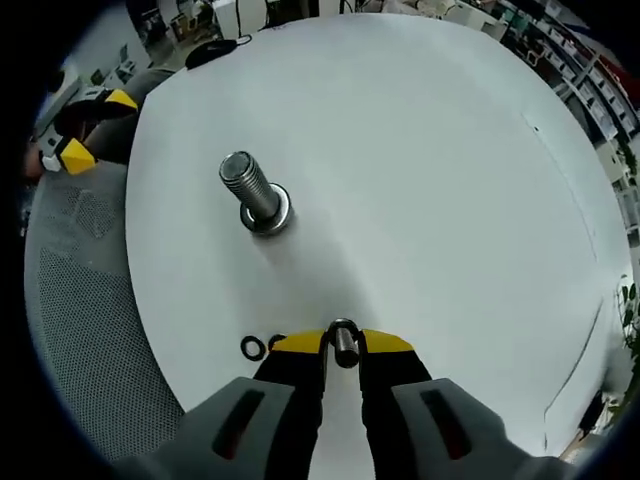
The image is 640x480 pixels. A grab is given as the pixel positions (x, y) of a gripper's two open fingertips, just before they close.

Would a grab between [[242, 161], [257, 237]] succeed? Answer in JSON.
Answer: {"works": true}

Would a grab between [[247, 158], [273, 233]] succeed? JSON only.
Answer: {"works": true}

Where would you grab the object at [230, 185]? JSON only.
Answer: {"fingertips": [[230, 218], [284, 174]]}

